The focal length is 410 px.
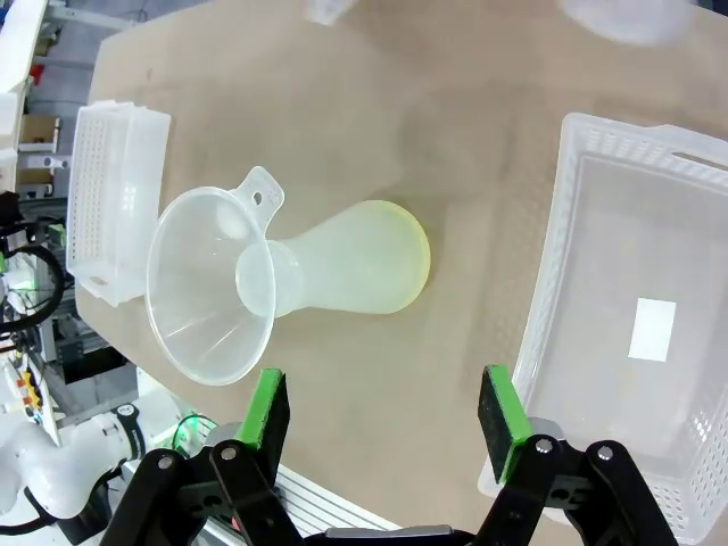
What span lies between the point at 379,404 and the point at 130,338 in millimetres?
490

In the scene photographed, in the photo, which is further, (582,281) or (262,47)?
(262,47)

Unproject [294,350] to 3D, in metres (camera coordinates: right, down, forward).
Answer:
(-0.082, 0.081, 0.456)

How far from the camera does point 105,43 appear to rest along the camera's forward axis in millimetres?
609

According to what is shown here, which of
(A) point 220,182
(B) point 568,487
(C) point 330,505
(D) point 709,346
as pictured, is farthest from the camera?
(C) point 330,505

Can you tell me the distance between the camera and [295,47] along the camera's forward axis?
1.332ft

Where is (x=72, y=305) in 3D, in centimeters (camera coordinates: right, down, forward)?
(-147.2, 13.1, 168.9)

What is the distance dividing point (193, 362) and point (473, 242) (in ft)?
0.804

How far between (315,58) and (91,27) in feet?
10.804

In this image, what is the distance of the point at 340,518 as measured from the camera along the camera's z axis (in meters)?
0.644

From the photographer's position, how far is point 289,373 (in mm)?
465

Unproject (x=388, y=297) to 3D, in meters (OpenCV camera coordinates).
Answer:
(0.019, 0.016, 0.351)

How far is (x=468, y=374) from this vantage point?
1.189 feet

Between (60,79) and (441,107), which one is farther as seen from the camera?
(60,79)

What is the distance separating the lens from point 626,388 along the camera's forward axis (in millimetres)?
294

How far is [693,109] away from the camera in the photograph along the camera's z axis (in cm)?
23.8

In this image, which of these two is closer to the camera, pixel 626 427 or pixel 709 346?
pixel 709 346

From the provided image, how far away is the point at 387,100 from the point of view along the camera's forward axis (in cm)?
36.6

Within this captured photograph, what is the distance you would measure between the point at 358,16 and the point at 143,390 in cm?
89.7

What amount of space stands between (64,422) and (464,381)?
6.647 ft

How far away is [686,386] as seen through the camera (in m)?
0.266

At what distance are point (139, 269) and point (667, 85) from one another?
670 mm

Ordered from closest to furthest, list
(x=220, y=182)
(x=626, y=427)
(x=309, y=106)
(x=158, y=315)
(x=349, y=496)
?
1. (x=158, y=315)
2. (x=626, y=427)
3. (x=309, y=106)
4. (x=349, y=496)
5. (x=220, y=182)
